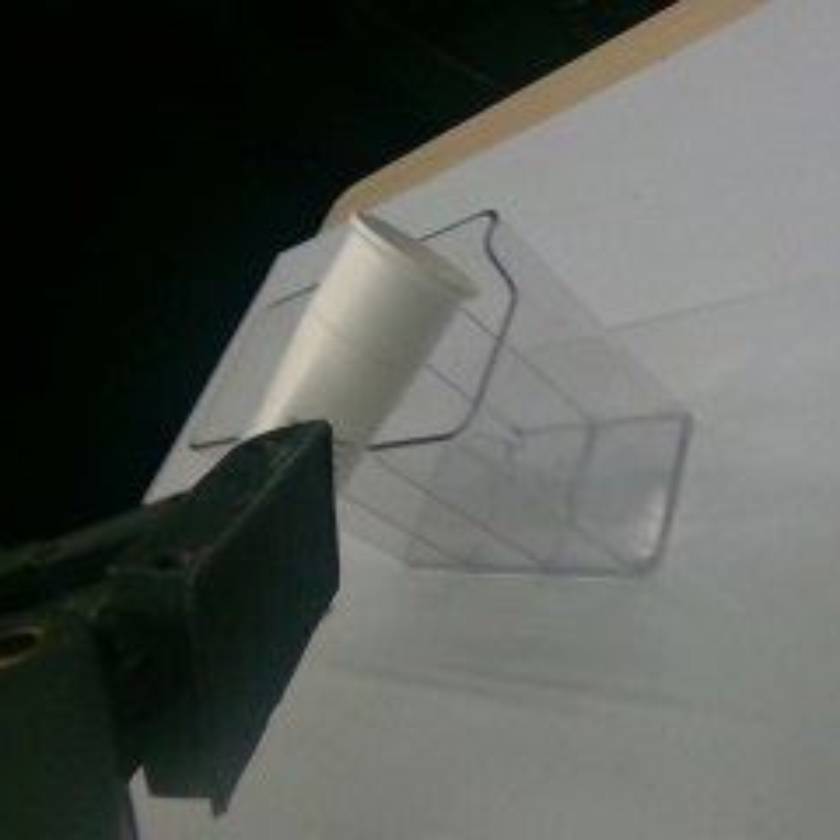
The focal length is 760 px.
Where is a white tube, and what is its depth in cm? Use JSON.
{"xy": [393, 288], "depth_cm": 12.9}
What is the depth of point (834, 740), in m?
0.175
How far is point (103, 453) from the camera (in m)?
1.173
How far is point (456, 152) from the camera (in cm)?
57.6
